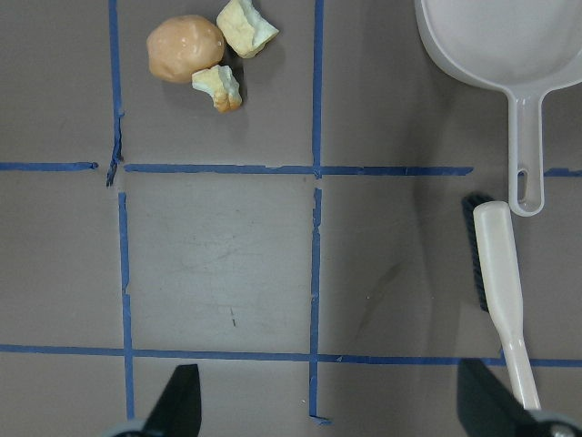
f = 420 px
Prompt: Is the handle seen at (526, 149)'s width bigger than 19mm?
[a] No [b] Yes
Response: b

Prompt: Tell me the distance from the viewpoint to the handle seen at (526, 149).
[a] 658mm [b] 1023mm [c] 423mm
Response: c

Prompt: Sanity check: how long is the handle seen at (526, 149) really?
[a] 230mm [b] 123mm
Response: b

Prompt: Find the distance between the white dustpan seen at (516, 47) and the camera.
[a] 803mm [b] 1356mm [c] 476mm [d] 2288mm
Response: c

